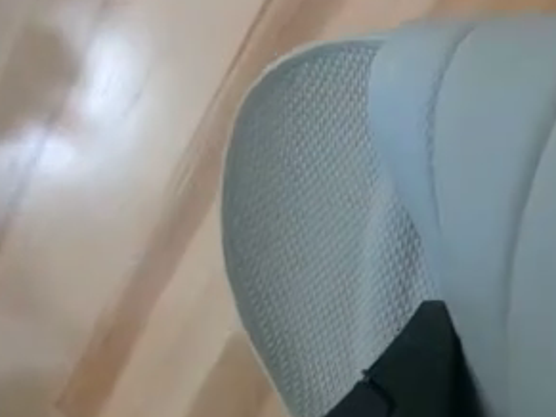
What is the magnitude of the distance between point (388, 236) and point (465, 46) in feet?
0.149

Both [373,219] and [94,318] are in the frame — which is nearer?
[373,219]

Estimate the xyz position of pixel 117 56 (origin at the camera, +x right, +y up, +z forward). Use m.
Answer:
(-0.048, 0.047, 0.207)

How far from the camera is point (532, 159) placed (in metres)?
0.078

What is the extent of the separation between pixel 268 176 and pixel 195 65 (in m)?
0.055

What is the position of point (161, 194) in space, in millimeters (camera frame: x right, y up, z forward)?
(-34, 4, 197)

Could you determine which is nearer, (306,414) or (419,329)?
(419,329)

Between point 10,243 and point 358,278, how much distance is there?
14.8 centimetres

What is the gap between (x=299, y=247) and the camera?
0.146m

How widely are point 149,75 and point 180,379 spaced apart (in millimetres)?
92

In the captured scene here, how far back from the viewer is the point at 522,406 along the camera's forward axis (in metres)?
0.067

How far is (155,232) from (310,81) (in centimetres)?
7.8

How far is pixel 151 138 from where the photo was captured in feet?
0.654

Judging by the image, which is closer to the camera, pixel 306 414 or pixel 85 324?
pixel 306 414

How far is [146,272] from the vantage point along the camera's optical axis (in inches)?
7.91

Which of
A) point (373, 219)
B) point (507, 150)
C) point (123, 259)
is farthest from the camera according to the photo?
point (123, 259)

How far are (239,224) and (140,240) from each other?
0.056 m

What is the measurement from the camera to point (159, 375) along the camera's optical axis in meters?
0.199

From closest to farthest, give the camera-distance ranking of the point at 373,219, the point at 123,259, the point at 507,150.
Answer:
the point at 507,150
the point at 373,219
the point at 123,259

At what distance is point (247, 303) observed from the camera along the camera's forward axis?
15.6 cm

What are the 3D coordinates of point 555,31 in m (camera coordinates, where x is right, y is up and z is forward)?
(0.043, 0.028, 0.090)

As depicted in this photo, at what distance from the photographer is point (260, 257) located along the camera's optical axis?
0.153 metres

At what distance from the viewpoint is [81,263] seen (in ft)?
0.712
